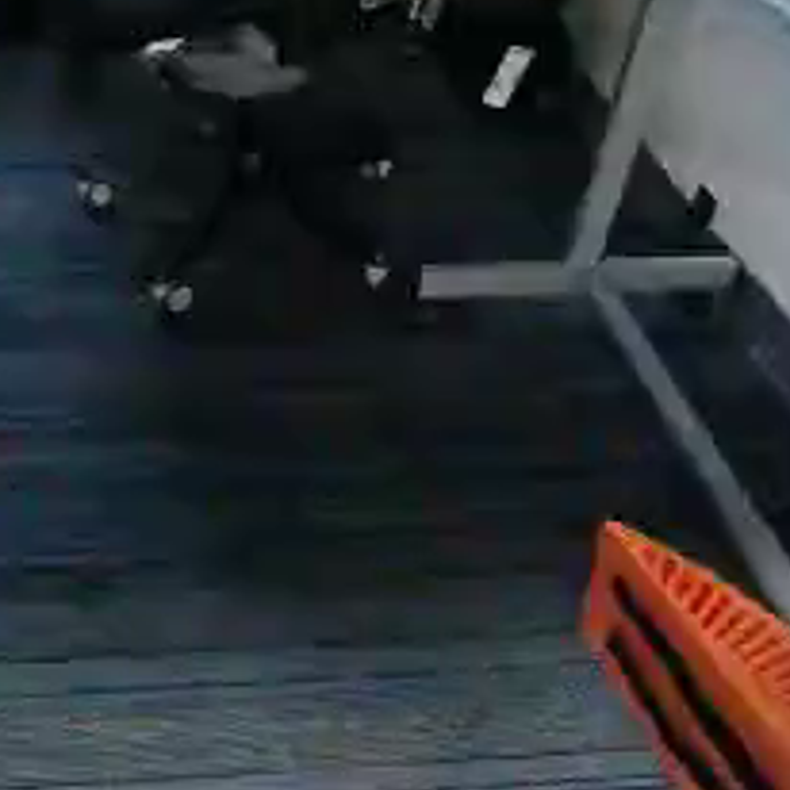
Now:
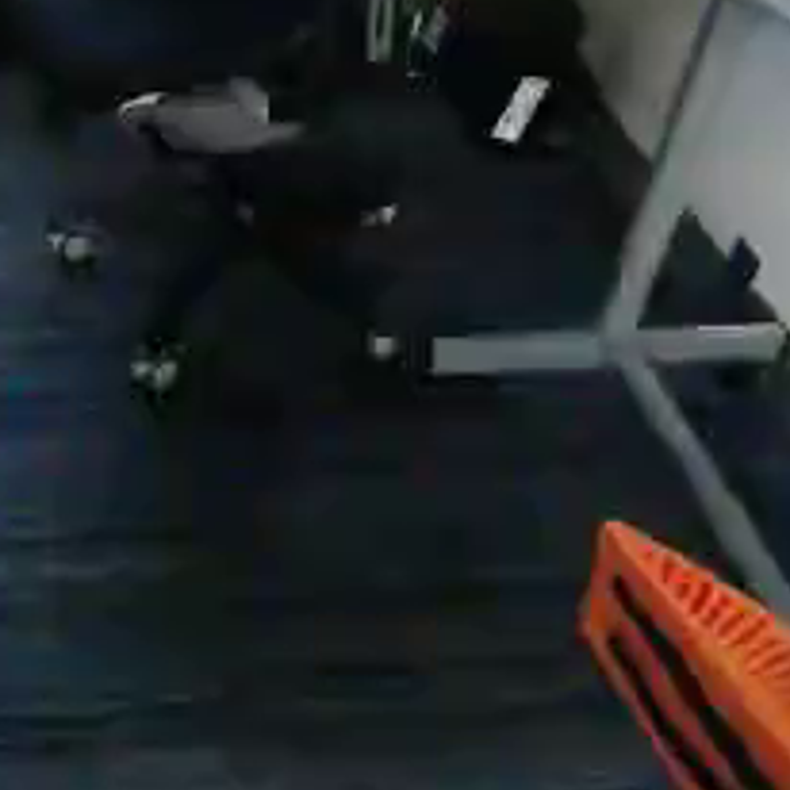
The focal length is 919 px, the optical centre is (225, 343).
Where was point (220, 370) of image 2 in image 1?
[229, 295]
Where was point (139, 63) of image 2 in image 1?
[160, 10]
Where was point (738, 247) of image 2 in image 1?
[699, 193]
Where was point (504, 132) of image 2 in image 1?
[493, 98]
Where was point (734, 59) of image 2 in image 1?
[675, 6]
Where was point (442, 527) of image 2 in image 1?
[424, 424]
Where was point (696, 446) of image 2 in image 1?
[657, 365]
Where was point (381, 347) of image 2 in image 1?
[375, 274]
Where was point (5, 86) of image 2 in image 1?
[33, 58]
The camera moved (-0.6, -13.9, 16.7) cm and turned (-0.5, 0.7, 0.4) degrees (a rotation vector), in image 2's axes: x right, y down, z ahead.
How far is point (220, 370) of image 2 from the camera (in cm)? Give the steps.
Match in image 1: (229, 295)
Lens distortion: small
Without the rotation = (229, 295) rotated by (0.5, -0.7, -0.4) degrees = (217, 287)
Shift in y = 287 - 370 = -83 px
Pixels from centre = 287 - 343 = -56 px
Depth = (focal length · move down - pixels from centre · move ahead) / shift = (919 · (-13.9) - (-56) · 16.7) / (-83) = (-12774.1 - (-935.2)) / (-83) = -11838.9 / (-83) = 142.6 cm
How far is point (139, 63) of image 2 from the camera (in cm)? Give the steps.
Match in image 1: (160, 10)
Lens distortion: small
Without the rotation = (160, 10) rotated by (0.5, -0.7, -0.4) degrees = (146, 1)
Shift in y = 1 - 63 = -62 px
Pixels from centre = 1 - 343 = -342 px
Depth = (focal length · move down - pixels from centre · move ahead) / shift = (919 · (-13.9) - (-342) · 16.7) / (-62) = (-12774.1 - (-5711.4)) / (-62) = -7062.7 / (-62) = 113.9 cm
